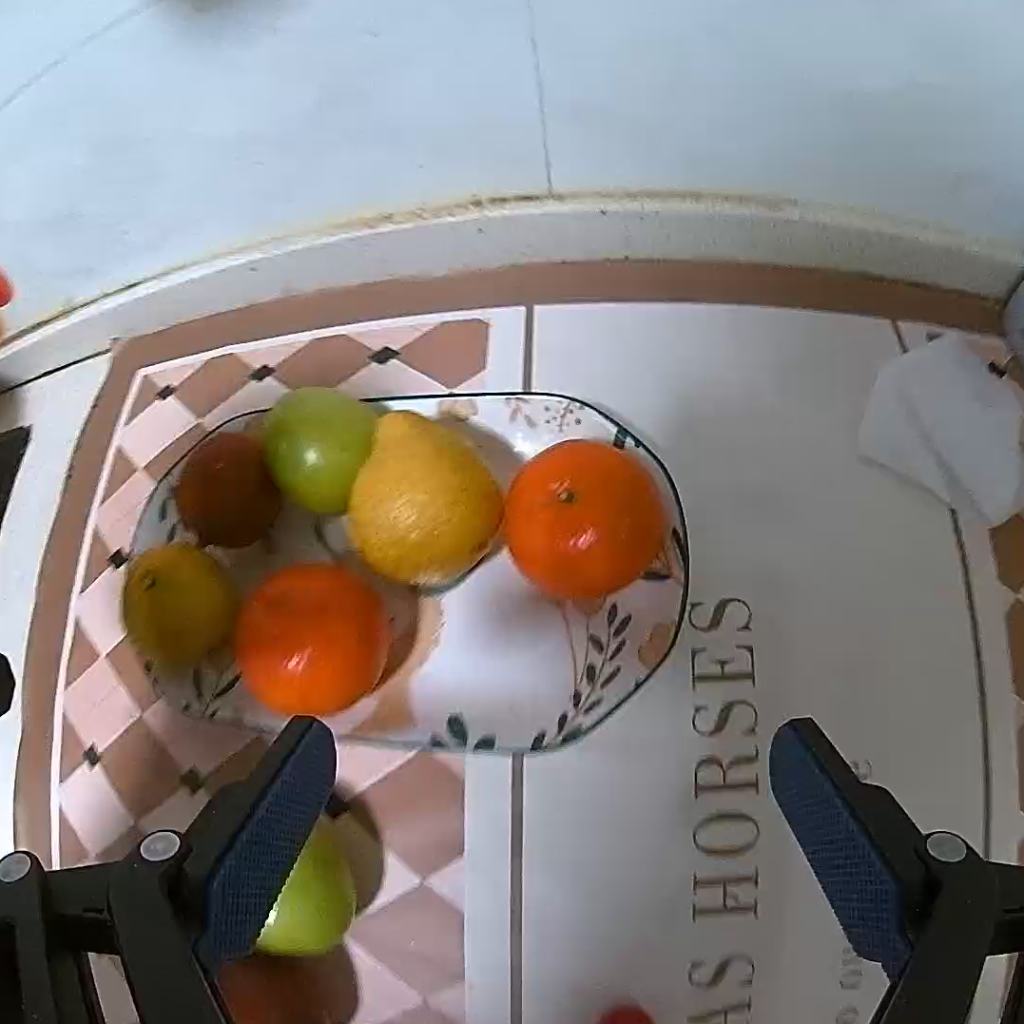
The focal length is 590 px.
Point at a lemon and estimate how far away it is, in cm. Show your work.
Pixel: (422, 500)
Edges: (396, 582), (456, 429)
Size in pixels = √((456 - 396)² + (582 - 429)²) = 164 px
Real size ≈ 6.5 cm
Depth = focal length × real size / size in pixels = 590 × 6.5 / 164 = 23.4 cm
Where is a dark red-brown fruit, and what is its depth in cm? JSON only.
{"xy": [227, 491], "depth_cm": 23.4}
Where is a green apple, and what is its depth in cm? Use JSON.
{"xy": [318, 448], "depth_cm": 23.3}
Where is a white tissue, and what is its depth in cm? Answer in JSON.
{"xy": [950, 434], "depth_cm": 26.3}
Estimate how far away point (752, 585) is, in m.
0.258
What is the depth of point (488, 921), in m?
0.218
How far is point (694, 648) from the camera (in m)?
0.251
